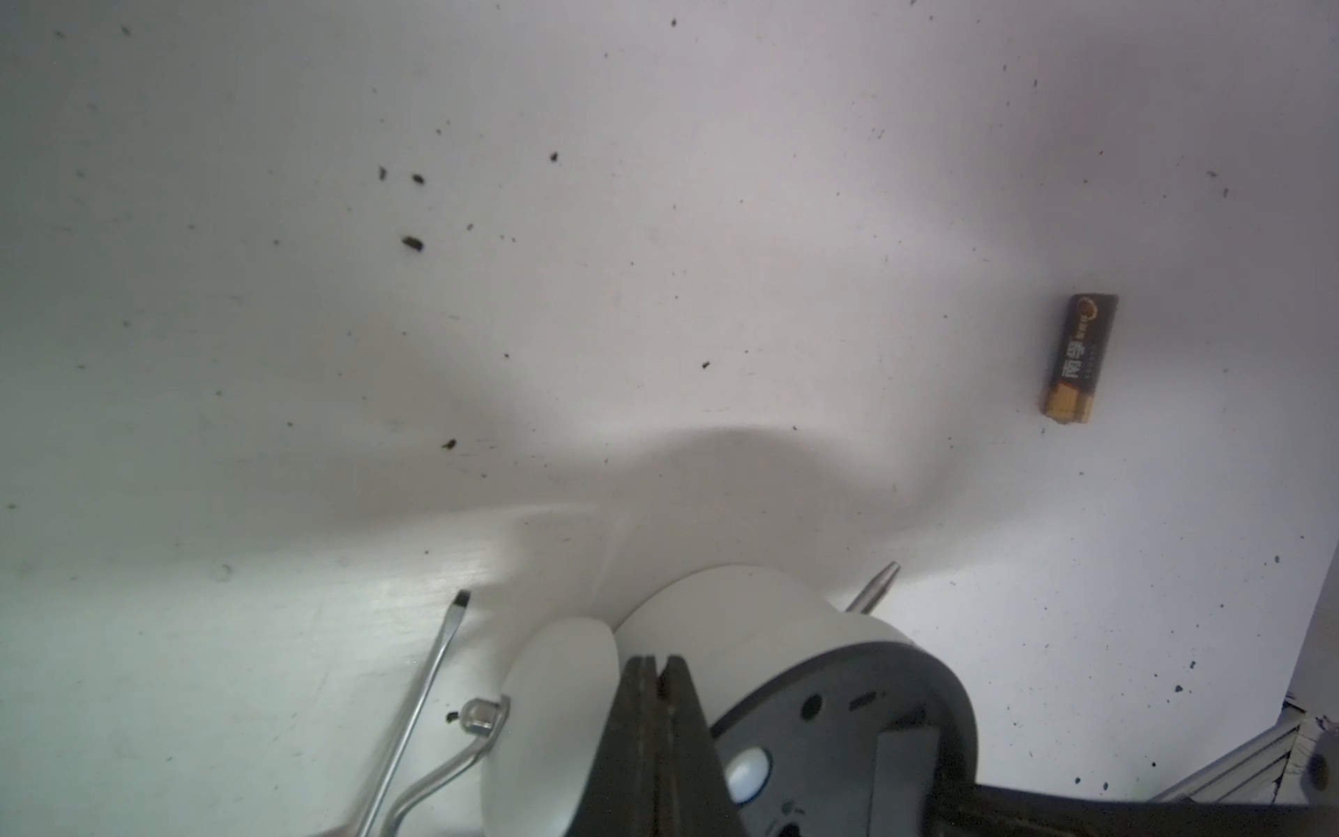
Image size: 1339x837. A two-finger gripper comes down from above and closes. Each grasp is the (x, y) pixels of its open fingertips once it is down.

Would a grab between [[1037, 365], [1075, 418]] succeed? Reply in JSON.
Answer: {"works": true}

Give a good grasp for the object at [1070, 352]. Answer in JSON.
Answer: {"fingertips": [[1037, 466], [1094, 243]]}

